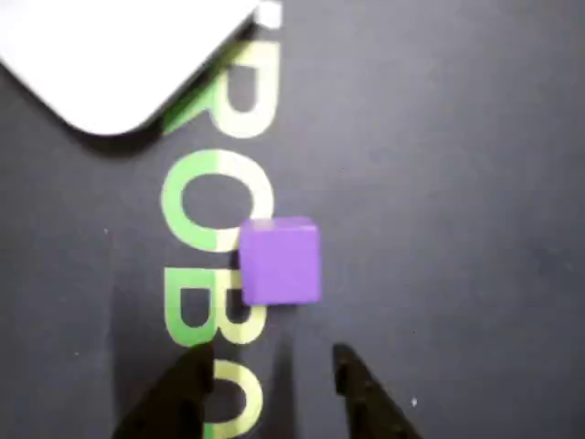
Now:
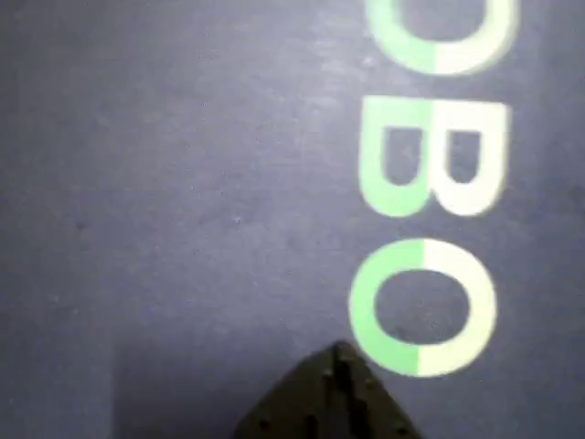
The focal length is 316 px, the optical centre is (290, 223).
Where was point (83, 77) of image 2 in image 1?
out of view
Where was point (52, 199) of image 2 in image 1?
out of view
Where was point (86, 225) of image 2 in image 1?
out of view
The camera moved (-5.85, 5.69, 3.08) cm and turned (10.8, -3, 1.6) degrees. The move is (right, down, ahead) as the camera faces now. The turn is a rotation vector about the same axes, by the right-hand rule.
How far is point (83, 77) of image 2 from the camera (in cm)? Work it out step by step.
Match in image 1: out of view, so can't triangulate
Depth: about 7.9 cm
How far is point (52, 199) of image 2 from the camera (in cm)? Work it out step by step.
Match in image 1: out of view, so can't triangulate
Depth: about 7.9 cm
